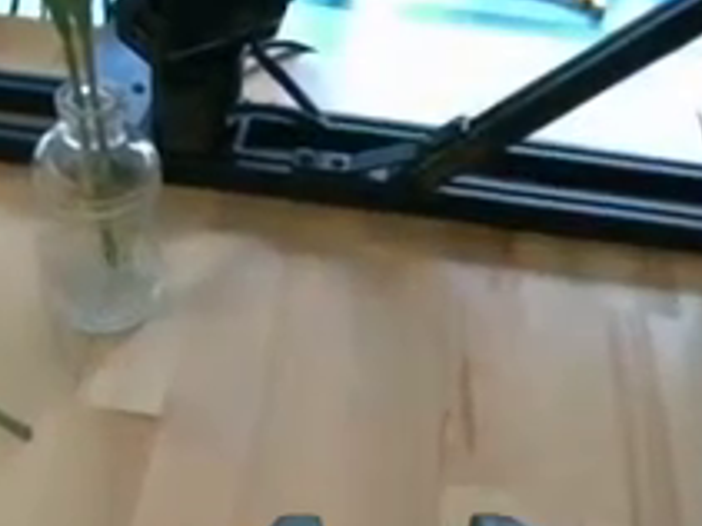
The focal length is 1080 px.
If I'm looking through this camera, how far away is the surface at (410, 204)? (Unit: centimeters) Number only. 69.2
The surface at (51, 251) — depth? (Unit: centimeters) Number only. 55.8
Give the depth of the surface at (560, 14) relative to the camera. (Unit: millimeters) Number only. 2829
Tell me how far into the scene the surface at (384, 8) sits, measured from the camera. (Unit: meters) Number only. 2.755
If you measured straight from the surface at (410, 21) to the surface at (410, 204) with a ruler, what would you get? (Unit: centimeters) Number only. 209.6
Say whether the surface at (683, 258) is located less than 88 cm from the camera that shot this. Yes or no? Yes.
